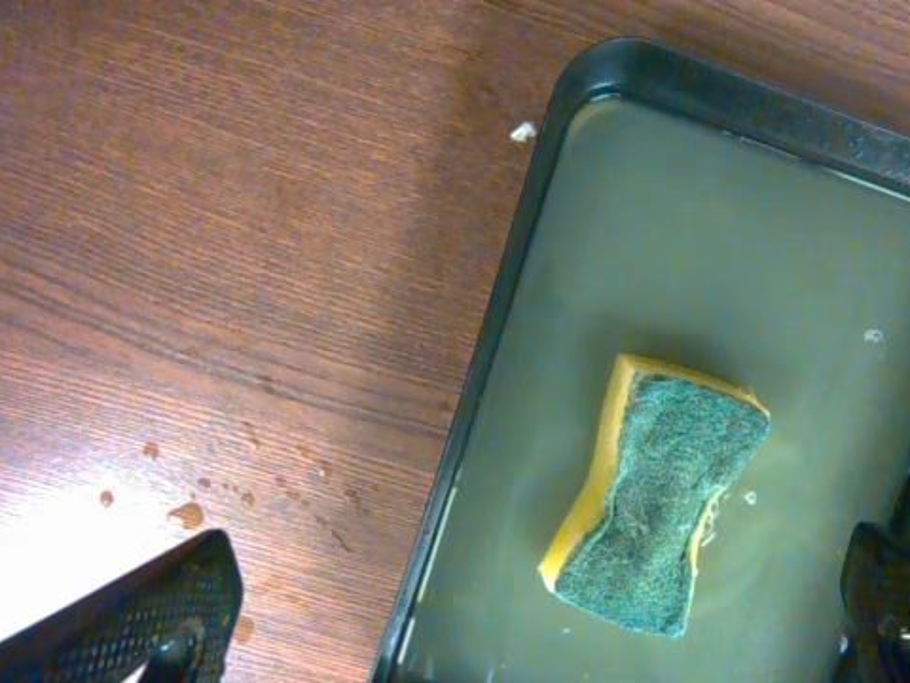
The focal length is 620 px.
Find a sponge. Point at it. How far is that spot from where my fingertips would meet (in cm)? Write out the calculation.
Where the fingertips would meet: at (539, 560), depth ≈ 9.5 cm
Sponge: at (685, 425), depth ≈ 21.6 cm
Forward = object depth − fingertip depth = 21.6 − 9.5 = 12.1 cm
Right of the fingertips ≈ 5.0 cm
Down from the fingertips ≈ -0.5 cm
Total distance = √(forward² + right² + down²) = √(12.1² + 5.0² + (-0.5)²) = 13.1 cm
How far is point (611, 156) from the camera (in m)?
0.231
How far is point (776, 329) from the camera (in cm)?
24.1
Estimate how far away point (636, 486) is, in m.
0.218
